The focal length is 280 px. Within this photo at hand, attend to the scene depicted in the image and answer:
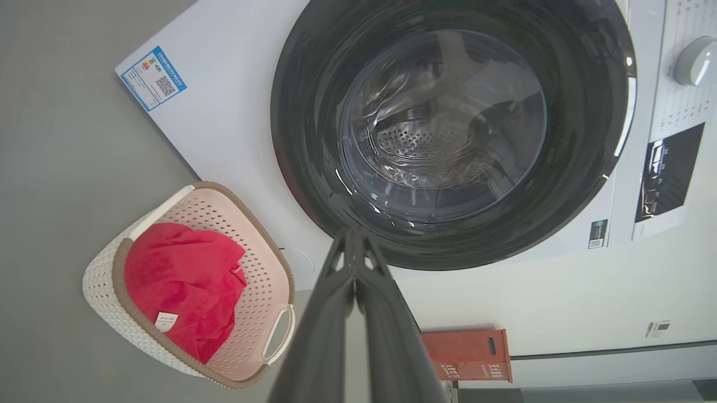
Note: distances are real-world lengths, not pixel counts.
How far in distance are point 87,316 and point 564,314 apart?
1.835m

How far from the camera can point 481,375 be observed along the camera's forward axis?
1.540 m

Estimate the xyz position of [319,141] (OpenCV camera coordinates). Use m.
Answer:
(-0.058, -0.082, 0.425)

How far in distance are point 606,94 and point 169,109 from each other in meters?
0.649

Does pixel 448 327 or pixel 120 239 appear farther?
pixel 448 327

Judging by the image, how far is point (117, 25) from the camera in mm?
487

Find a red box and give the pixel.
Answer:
(467, 355)

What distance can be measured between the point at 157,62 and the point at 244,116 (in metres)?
0.159

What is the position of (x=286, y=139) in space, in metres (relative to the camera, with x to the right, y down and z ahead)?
(-0.108, -0.085, 0.423)

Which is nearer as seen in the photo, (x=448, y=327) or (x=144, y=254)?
(x=144, y=254)

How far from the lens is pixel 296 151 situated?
0.433m

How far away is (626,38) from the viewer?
0.284 meters

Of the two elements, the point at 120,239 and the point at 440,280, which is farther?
the point at 440,280

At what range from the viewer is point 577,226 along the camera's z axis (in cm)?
46.1

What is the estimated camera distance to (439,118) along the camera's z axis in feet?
1.397

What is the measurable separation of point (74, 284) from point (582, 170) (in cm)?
71.5

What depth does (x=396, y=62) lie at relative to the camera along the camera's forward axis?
14.61 inches

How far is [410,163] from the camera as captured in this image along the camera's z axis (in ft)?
1.576
